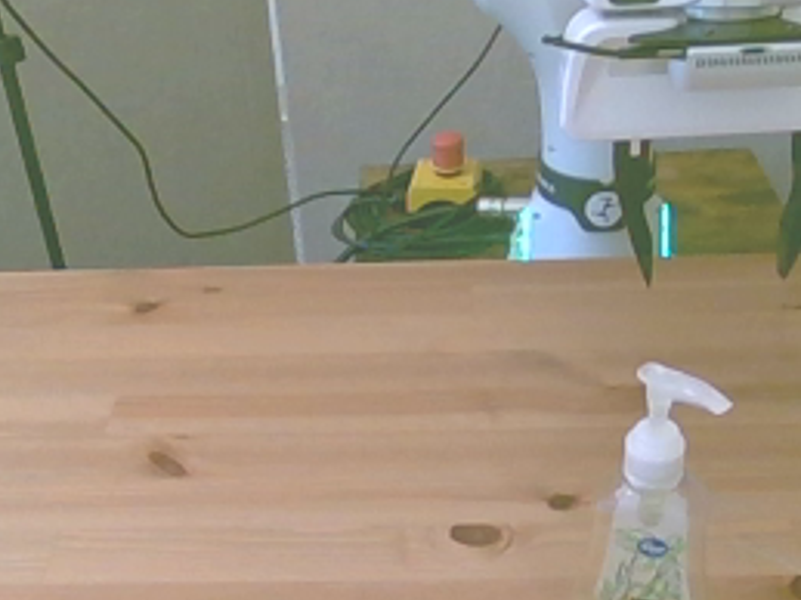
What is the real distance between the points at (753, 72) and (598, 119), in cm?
9.1
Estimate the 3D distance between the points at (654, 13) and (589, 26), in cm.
3.7
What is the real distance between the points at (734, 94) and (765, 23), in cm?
4.4
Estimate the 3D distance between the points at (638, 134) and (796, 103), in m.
0.092
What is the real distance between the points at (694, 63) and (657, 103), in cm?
3.0
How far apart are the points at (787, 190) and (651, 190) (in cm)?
8.4
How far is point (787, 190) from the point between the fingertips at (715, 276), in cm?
7.0
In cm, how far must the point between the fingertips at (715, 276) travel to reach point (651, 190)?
7.9
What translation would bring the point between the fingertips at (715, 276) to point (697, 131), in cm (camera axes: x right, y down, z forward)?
-2.5, -8.2, -6.0
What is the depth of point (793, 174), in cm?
73.4
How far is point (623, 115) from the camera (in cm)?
71.3
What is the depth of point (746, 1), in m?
0.658
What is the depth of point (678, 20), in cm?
68.3
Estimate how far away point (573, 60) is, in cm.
69.4
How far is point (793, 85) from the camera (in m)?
0.703
